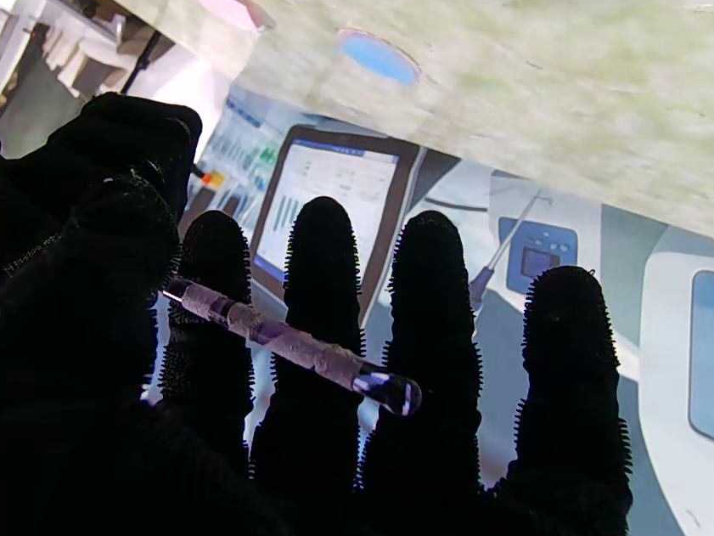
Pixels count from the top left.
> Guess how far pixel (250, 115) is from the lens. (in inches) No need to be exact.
approximately 44 inches
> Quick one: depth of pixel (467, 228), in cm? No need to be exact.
approximately 70 centimeters
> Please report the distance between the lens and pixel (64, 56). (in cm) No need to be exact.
approximately 170 centimeters
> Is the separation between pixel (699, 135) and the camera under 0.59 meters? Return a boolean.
true
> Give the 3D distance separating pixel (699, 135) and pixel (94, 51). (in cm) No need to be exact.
approximately 180 centimeters
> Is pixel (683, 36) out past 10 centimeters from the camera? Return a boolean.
true
